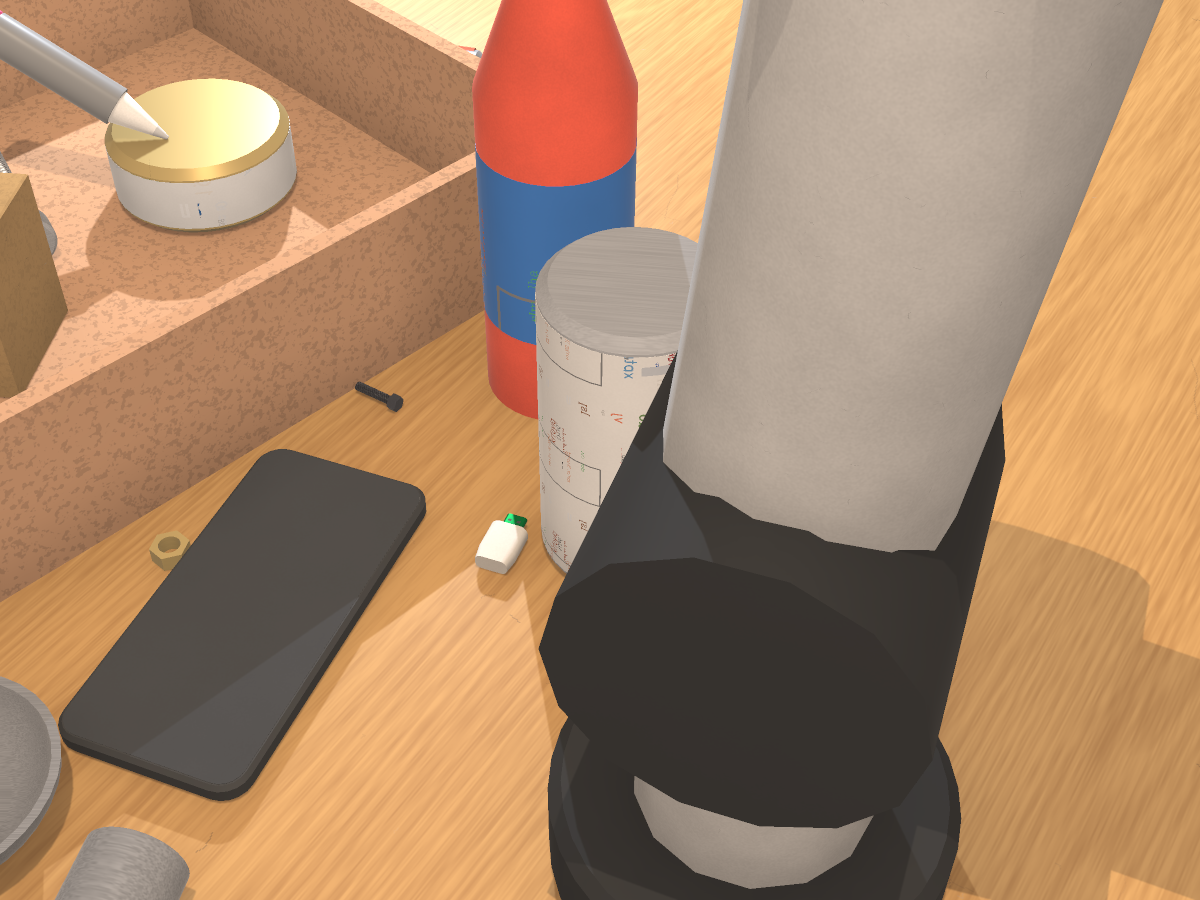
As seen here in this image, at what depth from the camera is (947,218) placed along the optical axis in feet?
0.913

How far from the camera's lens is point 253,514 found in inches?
23.10

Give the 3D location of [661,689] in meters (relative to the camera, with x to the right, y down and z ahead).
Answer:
(0.015, 0.057, 0.370)

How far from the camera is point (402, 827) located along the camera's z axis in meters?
0.500

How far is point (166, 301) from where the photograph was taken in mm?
686

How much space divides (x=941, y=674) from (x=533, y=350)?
291 mm

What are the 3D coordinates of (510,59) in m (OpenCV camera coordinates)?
(-0.031, -0.134, 0.536)

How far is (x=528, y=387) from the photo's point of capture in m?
0.627

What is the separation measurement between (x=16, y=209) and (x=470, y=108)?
0.203 metres

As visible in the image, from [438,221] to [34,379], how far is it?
0.595 feet

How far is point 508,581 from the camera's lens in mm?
575

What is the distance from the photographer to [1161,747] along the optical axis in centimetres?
52.4

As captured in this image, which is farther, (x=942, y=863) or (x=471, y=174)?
(x=471, y=174)

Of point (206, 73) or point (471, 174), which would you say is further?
point (206, 73)

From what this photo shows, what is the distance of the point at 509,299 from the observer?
1.969 ft

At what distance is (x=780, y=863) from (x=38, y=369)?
1.272 ft

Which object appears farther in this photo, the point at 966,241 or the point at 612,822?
the point at 612,822
